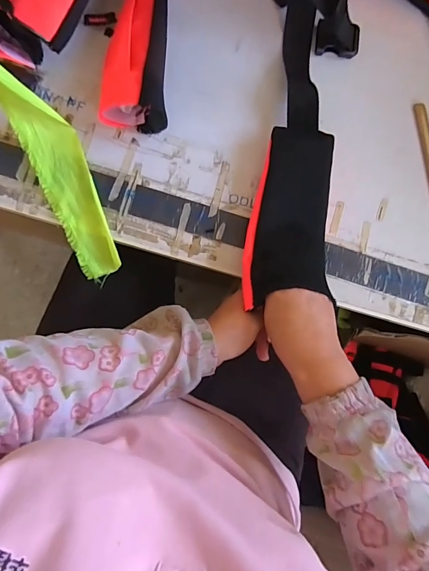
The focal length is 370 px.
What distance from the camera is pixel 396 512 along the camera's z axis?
29.3 centimetres

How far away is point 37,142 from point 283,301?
1.099ft

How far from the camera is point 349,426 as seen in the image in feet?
1.055

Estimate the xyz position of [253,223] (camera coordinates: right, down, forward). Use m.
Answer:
(0.046, -0.073, 0.430)

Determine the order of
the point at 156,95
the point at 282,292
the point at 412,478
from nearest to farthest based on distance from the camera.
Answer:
the point at 412,478 → the point at 282,292 → the point at 156,95

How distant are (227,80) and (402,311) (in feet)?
1.206

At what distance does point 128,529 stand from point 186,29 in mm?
522

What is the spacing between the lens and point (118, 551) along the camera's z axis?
0.675 feet

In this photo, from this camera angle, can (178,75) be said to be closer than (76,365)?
No

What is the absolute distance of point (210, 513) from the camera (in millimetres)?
246

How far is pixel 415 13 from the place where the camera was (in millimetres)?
481

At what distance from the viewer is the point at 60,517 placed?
20.4 centimetres

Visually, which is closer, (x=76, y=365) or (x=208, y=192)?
(x=76, y=365)

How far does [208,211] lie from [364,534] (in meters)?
0.353

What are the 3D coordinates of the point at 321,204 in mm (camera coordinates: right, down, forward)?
(128, -98, 436)

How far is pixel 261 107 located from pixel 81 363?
0.367 metres

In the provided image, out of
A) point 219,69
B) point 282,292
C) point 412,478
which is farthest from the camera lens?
point 219,69

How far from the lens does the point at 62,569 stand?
0.602 ft

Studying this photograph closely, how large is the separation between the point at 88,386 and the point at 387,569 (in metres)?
0.274

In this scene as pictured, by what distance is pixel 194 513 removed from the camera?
0.243 m

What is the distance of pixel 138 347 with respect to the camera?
0.368 metres

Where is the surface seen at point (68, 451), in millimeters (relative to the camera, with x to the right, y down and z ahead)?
(-95, 108, 253)

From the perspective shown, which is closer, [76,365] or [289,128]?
[76,365]
